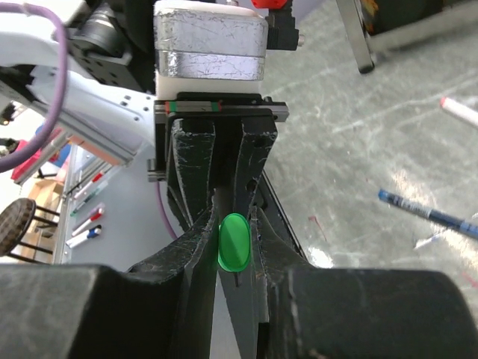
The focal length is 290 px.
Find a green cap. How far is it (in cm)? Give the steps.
Location: (234, 231)
Opposite edges: (234, 213), (234, 271)
Span in the image = 271 - 213 = 58 px
Real span: about 2.6 cm
Depth = focal length * real span / span in the image = 290 * 2.6 / 58 = 13.0 cm
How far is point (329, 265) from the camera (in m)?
0.343
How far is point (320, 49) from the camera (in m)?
0.536
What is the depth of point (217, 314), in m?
0.390
